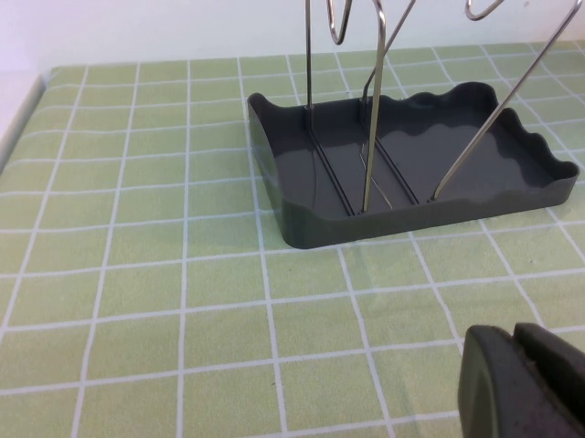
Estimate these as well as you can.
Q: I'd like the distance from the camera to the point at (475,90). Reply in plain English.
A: 48.1 centimetres, roughly.
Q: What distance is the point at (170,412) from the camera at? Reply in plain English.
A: It's 26.9 centimetres away.
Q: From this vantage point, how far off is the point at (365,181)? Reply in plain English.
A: It's 40.7 centimetres away.
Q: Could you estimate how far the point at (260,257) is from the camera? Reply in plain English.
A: It's about 34.8 centimetres away.
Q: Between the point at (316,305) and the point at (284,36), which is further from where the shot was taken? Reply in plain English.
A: It's the point at (284,36).
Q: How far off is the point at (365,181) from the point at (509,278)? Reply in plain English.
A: Somewhere around 12.4 centimetres.
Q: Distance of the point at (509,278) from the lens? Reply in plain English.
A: 33.3 centimetres.
